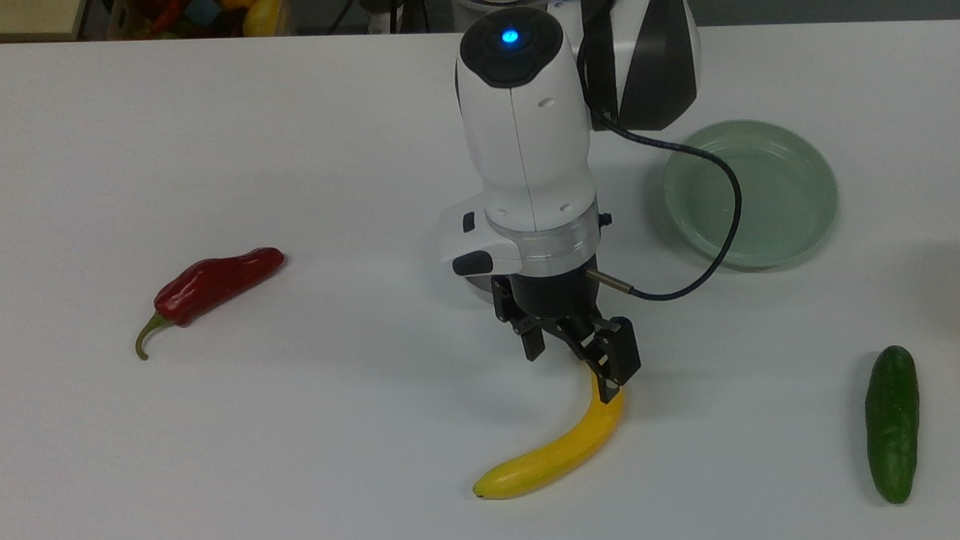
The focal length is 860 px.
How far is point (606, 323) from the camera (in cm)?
72.1
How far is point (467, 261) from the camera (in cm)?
65.9
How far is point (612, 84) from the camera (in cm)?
63.4
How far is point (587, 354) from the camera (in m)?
0.746
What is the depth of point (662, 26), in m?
0.620
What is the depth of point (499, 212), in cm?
63.1
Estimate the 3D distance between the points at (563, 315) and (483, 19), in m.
0.238
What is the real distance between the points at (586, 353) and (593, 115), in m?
0.202
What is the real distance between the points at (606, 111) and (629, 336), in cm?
18.5
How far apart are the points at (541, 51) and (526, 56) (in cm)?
1.0
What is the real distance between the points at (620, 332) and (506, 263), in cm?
11.8
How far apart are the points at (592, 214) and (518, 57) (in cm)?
14.0
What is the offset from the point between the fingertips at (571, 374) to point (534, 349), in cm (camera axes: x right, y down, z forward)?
-3.6, -2.4, 1.4
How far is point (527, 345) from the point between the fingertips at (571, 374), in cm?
5.0
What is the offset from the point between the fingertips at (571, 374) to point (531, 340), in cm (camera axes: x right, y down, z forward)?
-3.8, -3.2, 0.3
